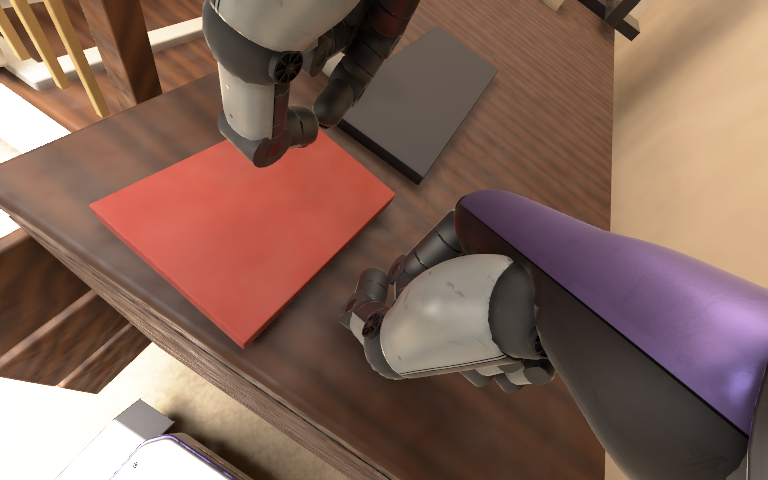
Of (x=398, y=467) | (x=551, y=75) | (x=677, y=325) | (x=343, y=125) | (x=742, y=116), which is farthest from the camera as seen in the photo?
(x=742, y=116)

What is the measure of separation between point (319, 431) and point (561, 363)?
268 millimetres

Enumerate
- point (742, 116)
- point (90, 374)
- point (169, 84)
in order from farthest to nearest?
point (742, 116)
point (169, 84)
point (90, 374)

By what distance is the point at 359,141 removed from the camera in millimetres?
409

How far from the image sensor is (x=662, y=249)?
9.5 centimetres

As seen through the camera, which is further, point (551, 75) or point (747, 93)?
point (747, 93)

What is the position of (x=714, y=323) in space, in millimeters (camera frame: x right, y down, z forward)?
(74, 19, 69)

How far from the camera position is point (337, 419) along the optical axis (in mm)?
248

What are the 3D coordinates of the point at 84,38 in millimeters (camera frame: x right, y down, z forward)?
(-643, -433, 660)

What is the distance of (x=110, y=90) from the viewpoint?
0.624 metres

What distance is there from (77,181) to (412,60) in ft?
1.607

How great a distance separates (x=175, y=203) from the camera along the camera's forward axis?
0.257m

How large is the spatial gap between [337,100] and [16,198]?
0.857 feet

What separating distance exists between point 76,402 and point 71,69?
2.499ft

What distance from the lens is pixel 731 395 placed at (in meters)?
0.062

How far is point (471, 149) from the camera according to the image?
50.4cm

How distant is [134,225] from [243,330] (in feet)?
0.388

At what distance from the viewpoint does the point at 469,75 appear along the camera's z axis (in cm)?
58.8

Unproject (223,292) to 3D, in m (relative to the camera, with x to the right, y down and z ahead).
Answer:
(-0.125, 0.041, 0.239)

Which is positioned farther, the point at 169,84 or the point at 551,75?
the point at 551,75

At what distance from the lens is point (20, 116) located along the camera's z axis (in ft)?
2.424

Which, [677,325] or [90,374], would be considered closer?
[677,325]
